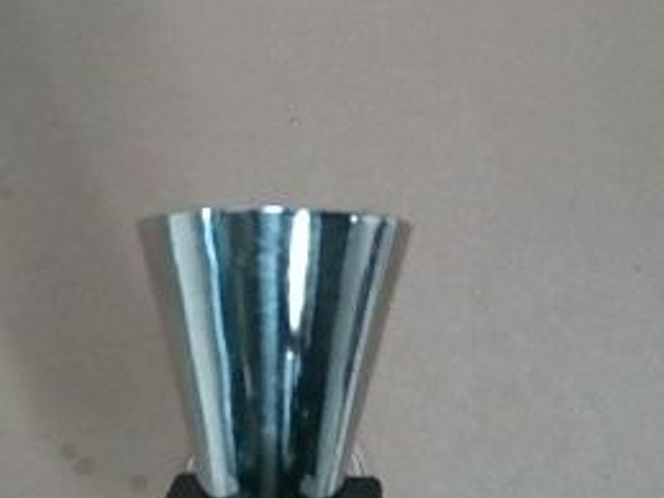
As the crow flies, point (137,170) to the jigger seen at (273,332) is 9.2 inches.
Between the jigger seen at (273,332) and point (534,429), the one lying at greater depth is point (534,429).
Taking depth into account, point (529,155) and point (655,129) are 1.9 inches apart.
